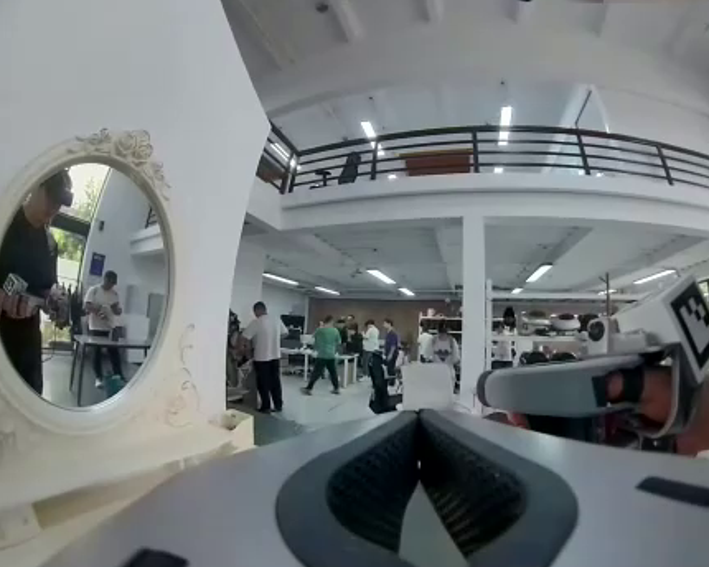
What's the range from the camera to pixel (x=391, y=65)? 2.862 m.
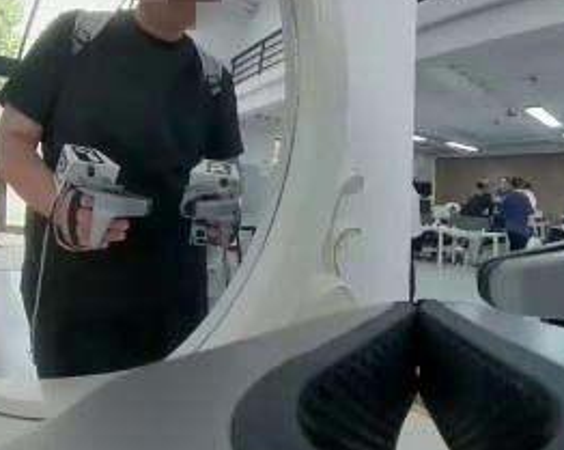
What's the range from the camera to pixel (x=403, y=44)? 0.451 m.
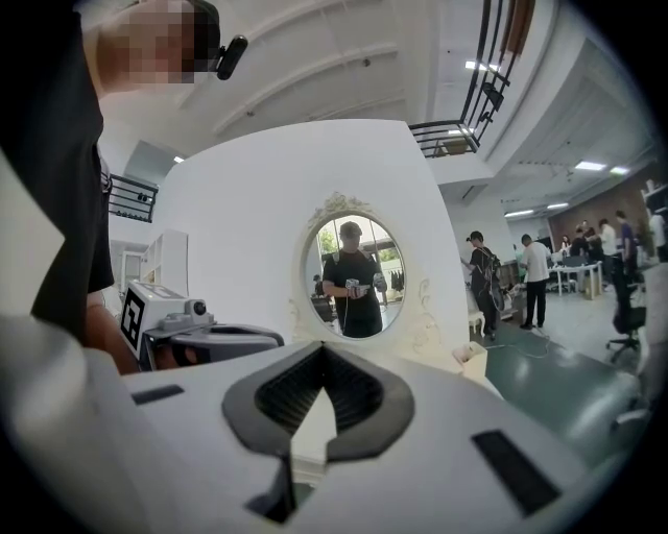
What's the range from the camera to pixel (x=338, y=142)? 0.748 m.
